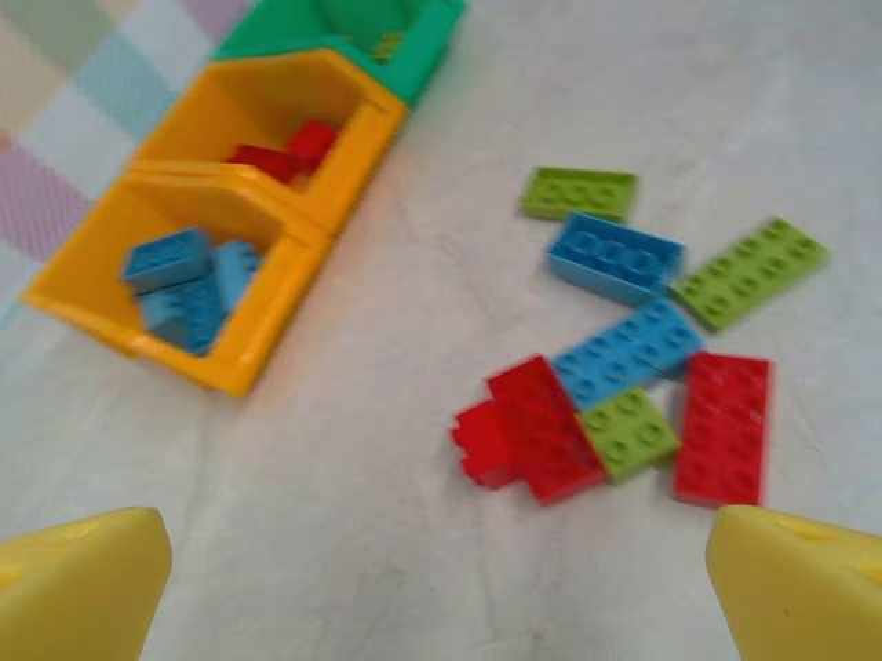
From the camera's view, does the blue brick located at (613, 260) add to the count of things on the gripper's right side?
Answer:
yes
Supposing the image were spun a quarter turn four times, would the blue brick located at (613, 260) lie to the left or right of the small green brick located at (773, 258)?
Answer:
left
